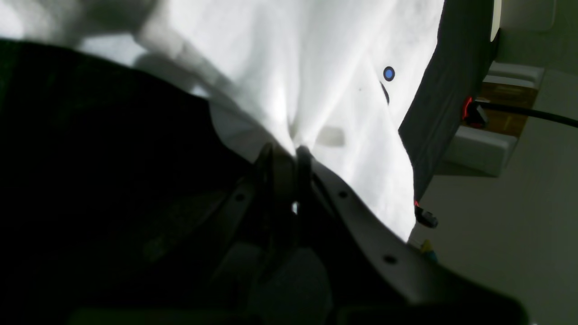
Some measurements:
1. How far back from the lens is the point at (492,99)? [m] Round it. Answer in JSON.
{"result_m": 1.47}
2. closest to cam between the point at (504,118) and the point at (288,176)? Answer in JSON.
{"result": "point at (288,176)"}
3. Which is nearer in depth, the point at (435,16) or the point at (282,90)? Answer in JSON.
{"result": "point at (282,90)"}
